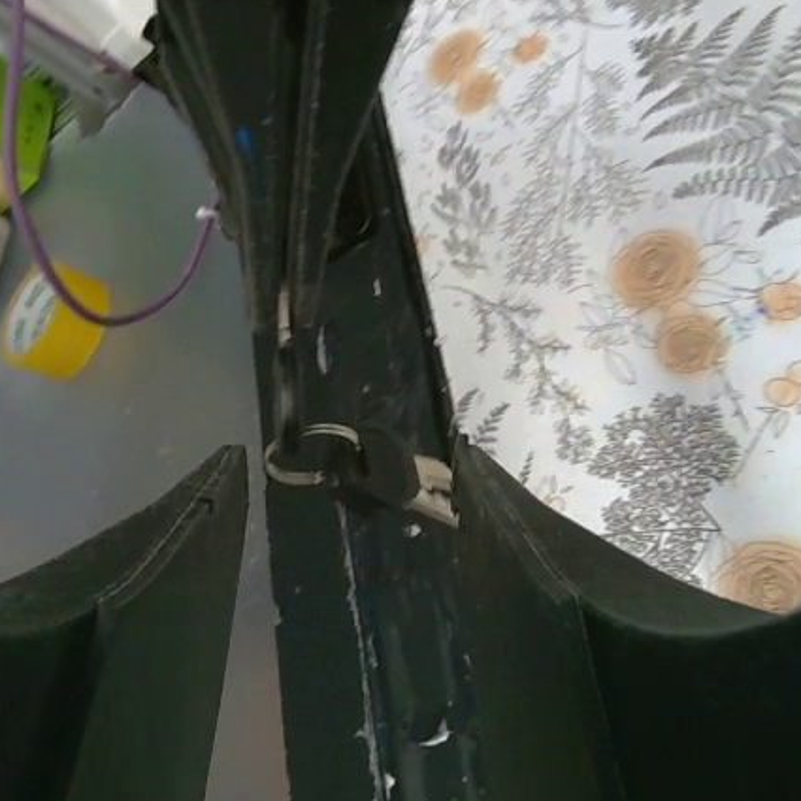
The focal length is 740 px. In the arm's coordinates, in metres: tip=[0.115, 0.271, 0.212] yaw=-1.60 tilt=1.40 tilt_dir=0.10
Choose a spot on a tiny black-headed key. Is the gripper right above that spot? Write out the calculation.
Tiny black-headed key: pixel (379, 472)
Going straight down, the gripper lands at: (655, 598)
Gap right in the image ≈ -0.012 m
Gap up in the image ≈ 0.007 m
Image right, in the arm's axes = (cos(yaw), sin(yaw)) = (cos(-1.60), sin(-1.60)) = (-0.029, -1.000)
Image up, in the arm's axes = (-sin(yaw), cos(yaw)) = (1.000, -0.029)
Move = gap right * image right + gap up * image up = -0.012 * (-0.029, -1.000) + 0.007 * (1.000, -0.029) = (0.007, 0.012) m
New position = tip + move = (0.115, 0.271) + (0.007, 0.012) = (0.122, 0.283) m
Distance to move = sqrt(0.007^2 + 0.012^2) = 0.014 m
Lined up (within 0.02 m)? 0.014 < 0.02, so yes
